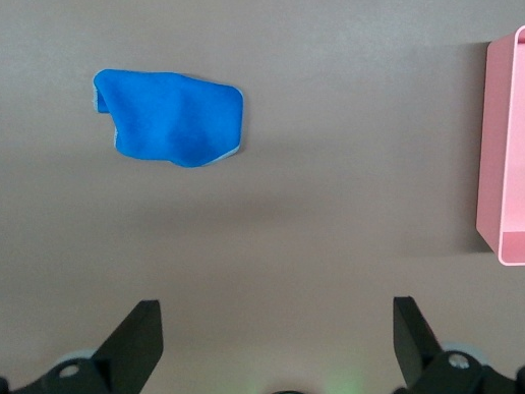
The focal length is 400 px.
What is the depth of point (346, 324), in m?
0.68
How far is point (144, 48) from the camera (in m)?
0.60
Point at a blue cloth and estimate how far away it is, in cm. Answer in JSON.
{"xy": [177, 118], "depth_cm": 58.8}
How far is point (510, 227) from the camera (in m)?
0.63
